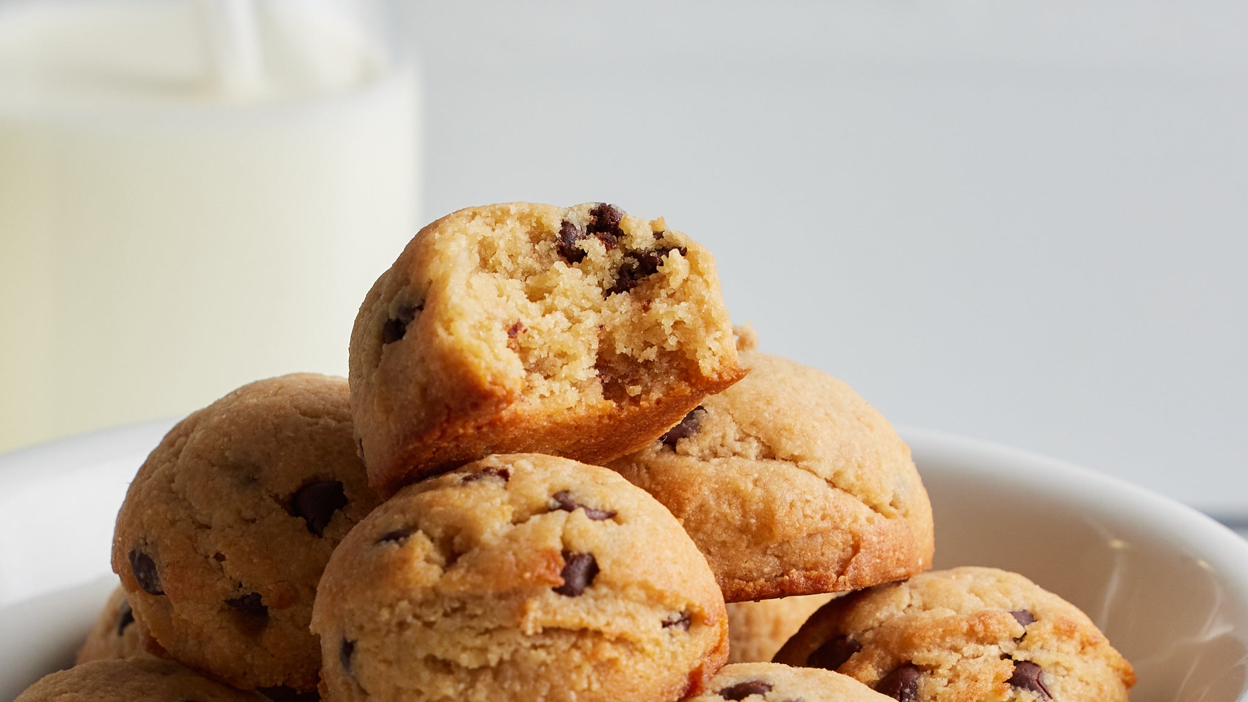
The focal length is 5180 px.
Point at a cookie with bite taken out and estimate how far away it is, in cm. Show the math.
Position in the image: (535, 339)
Edges: (353, 378), (724, 302)
Apparent size = sqrt((724 - 353)^2 + (378 - 302)^2) = 379 px
Real size ≈ 3.7 cm
Depth = focal length * real size / apparent size = 5180 * 3.7 / 379 = 50.6 cm
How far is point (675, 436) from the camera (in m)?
0.520
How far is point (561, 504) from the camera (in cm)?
48.9
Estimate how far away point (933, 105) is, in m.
0.724
